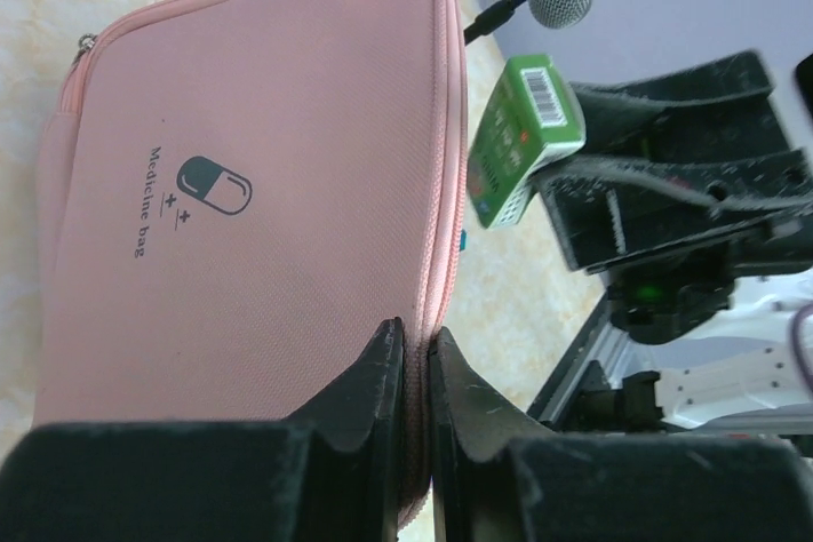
Q1. Tell me how far into the scene the small green box at 532,125 sits, measured from the camera. Tell me briefly.
A1. Estimated at 153 millimetres.

Q2. Compute the real length of the small green box at 532,125. Tell me briefly.
A2. That's around 60 millimetres.

